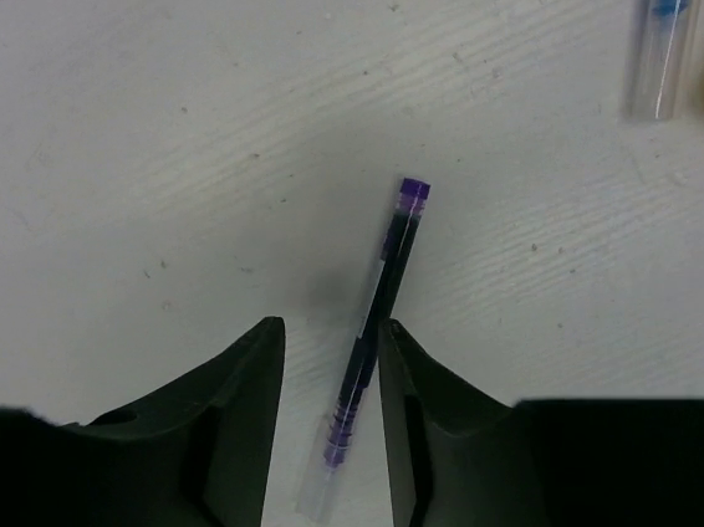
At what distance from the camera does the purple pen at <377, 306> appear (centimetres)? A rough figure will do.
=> Depth: 17 cm.
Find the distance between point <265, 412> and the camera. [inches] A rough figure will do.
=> About 5 in.
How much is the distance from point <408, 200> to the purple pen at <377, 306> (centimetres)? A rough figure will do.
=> Looks like 4 cm.
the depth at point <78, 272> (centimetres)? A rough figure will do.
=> Somewhere near 18 cm.
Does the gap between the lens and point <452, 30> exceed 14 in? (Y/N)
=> N
